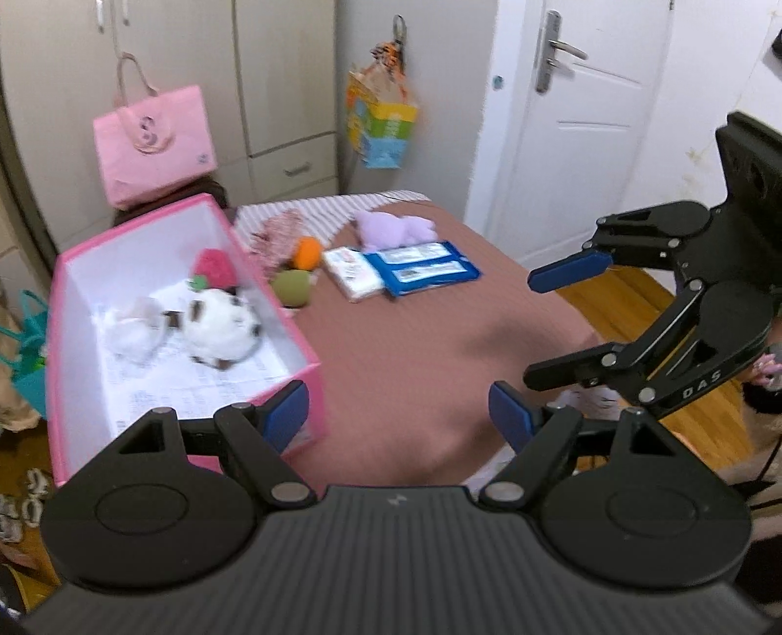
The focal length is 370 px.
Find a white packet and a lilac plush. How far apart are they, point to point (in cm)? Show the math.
White packet: at (353, 272), depth: about 42.4 cm
Lilac plush: at (394, 228), depth: about 47.3 cm
Gap across the image: about 7.8 cm
Depth gap = 47.3 - 42.4 = 4.9 cm
Total distance = sqrt(gap across the image^2 + depth gap^2) = sqrt(7.8^2 + 4.9^2) = 9.2 cm
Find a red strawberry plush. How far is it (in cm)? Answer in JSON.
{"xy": [215, 269], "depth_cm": 37.6}
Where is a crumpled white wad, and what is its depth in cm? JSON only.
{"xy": [132, 332], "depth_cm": 30.7}
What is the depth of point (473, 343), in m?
0.386
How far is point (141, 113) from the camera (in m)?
0.672
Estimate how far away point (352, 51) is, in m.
0.974
